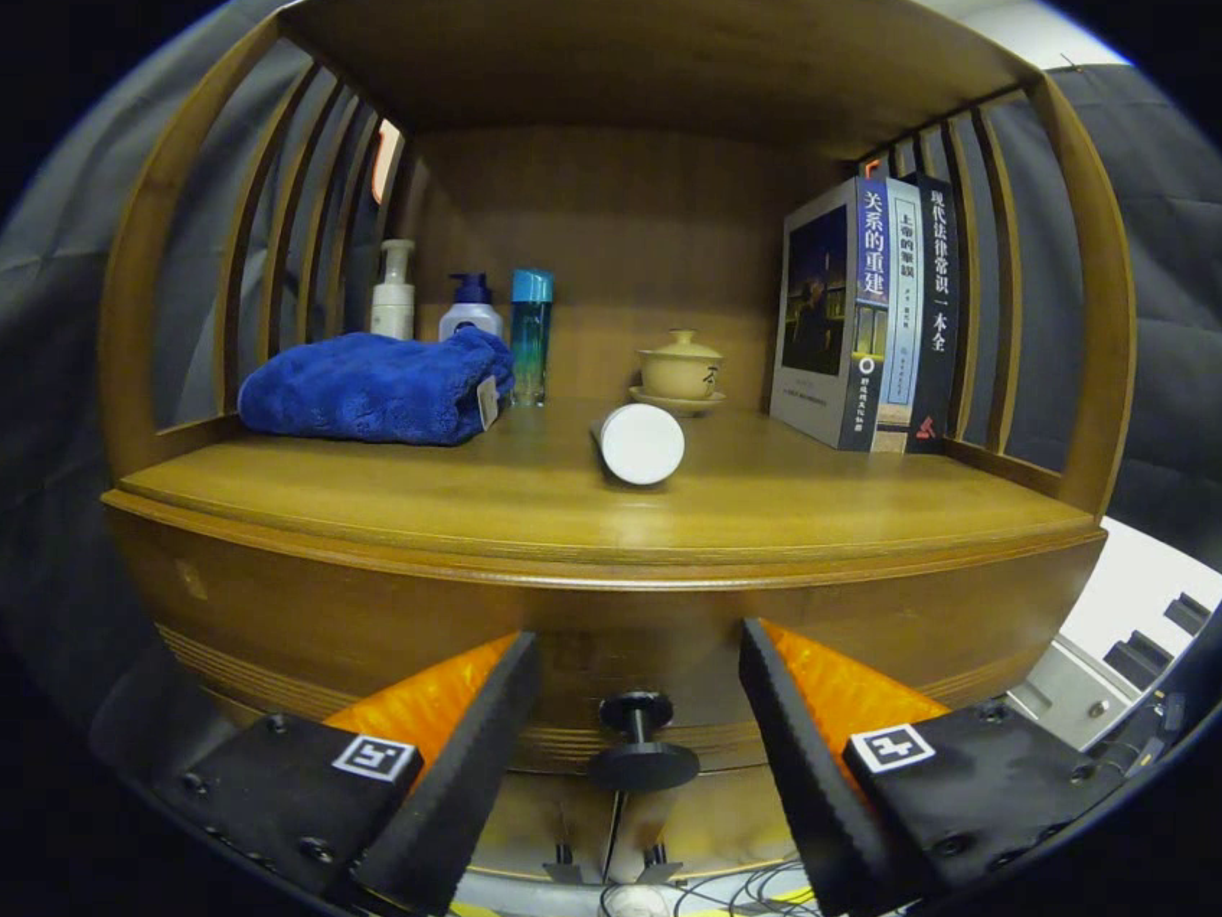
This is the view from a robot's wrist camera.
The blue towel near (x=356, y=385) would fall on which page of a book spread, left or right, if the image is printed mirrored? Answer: Right
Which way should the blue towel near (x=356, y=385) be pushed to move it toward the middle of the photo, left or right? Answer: Right
